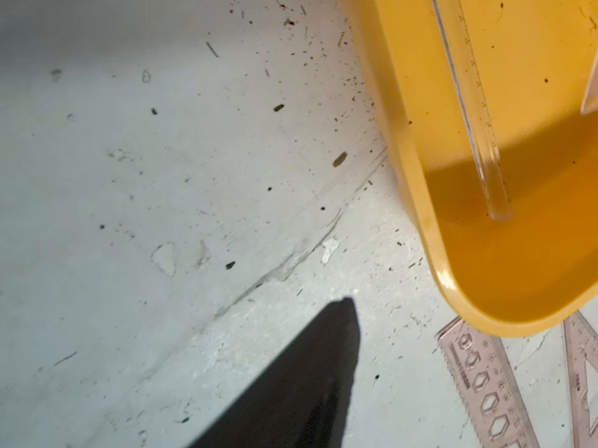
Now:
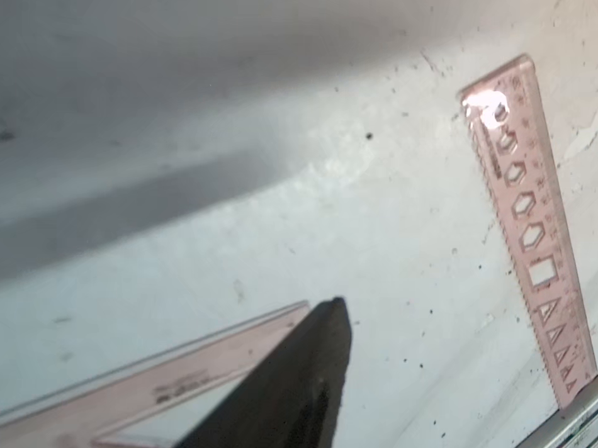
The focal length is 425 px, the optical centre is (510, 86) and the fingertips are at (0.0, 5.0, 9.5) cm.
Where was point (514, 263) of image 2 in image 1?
out of view
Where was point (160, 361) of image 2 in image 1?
out of view
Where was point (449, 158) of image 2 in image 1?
[431, 379]
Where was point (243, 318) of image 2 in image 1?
out of view
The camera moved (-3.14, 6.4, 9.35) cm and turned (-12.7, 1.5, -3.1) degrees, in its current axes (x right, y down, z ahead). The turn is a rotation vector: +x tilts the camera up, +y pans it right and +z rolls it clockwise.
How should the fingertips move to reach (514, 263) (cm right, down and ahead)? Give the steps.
Same point in image 1: out of view, so can't triangulate
Estimated depth ≈ 18.6 cm
Right of the camera ≈ 0.2 cm
Down from the camera ≈ 7.3 cm
Offset = (right, down, depth) - fingertips = (0.2, 7.3, 18.6) - (0.0, 5.0, 9.5) = (0.2, 2.3, 9.1) cm
Between the fingers? no
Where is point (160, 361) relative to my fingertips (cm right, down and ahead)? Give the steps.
Same point in image 1: out of view, so can't triangulate
Estimated depth ≈ 11.3 cm
Right of the camera ≈ -9.3 cm
Down from the camera ≈ 6.9 cm
Offset = (right, down, depth) - fingertips = (-9.3, 6.9, 11.3) - (0.0, 5.0, 9.5) = (-9.3, 1.9, 1.8) cm
Between the fingers? no
